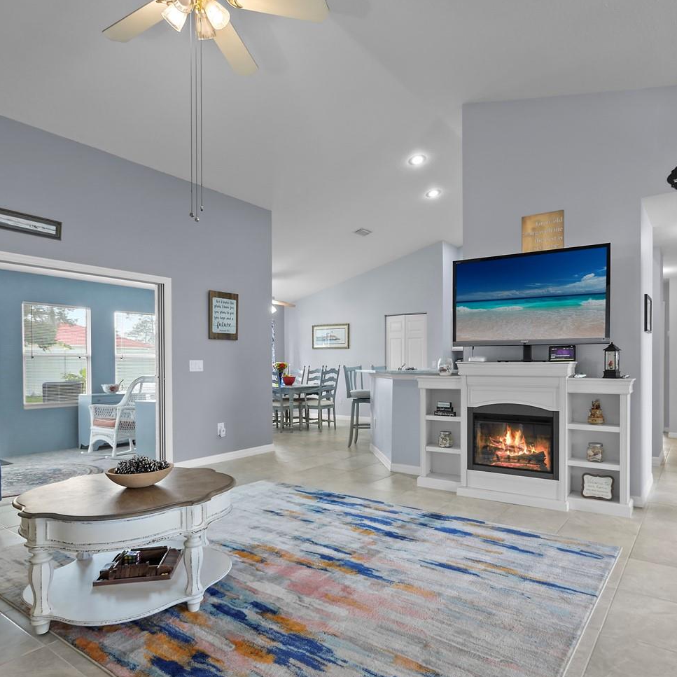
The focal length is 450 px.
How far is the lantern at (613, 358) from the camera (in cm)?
350.0
